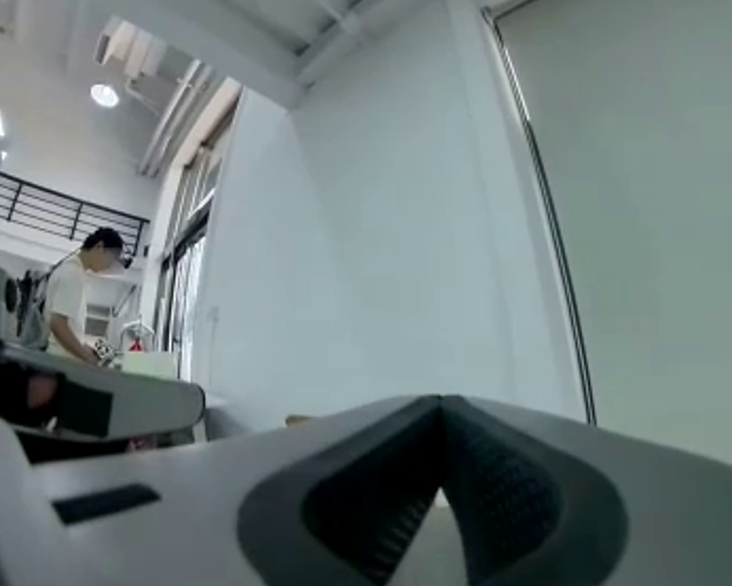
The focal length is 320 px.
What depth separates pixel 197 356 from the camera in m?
2.313

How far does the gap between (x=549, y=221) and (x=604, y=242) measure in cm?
17.3

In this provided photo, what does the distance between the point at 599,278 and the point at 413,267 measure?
0.550 metres

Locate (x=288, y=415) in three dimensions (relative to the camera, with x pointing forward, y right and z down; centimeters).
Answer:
(133.0, -32.5, 50.6)

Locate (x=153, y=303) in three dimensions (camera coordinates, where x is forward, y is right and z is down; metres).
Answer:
(5.638, -3.912, 0.286)

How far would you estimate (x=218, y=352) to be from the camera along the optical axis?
79.03 inches

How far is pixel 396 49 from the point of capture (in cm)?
121.8

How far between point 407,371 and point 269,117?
208.4 cm

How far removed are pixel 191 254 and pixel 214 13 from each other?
3.488m

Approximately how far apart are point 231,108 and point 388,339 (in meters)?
5.381

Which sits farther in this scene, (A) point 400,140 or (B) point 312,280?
(B) point 312,280

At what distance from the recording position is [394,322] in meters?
1.000

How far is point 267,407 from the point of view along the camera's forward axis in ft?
4.899

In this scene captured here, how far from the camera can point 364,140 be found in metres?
1.249

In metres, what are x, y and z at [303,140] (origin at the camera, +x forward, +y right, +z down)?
(1.650, -0.369, -0.820)

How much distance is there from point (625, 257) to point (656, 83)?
1.932ft

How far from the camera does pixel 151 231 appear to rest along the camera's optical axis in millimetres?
6050

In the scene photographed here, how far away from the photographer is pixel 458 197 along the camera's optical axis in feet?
2.888

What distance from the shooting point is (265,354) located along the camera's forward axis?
5.115ft

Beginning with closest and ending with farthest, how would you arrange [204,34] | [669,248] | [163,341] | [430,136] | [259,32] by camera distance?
[669,248] < [430,136] < [204,34] < [259,32] < [163,341]

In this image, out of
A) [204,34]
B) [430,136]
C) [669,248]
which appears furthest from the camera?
[204,34]

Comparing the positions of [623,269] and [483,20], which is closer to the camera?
[623,269]
